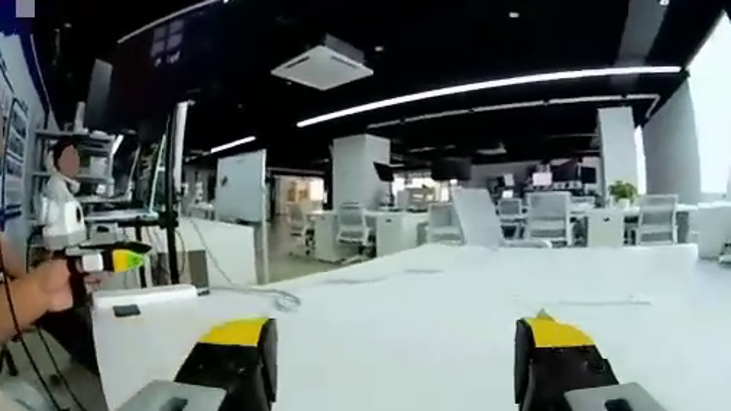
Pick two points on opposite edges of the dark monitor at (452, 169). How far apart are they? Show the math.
Physical size ≈ 57.8 cm
Opposite edges: (432, 169), (469, 169)
Size in the image = 469 − 432 = 37 px
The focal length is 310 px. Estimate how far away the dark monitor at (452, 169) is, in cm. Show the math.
Depth = focal length × physical size ÷ size in the image = 310 × 57.8 ÷ 37 = 484.3 cm
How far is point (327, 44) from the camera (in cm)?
293.3
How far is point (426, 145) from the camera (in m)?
5.392
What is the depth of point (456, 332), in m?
0.391
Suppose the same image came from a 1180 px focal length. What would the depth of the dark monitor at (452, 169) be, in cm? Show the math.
Depth = focal length × physical size ÷ size in the image = 1180 × 57.8 ÷ 37 = 1843.4 cm
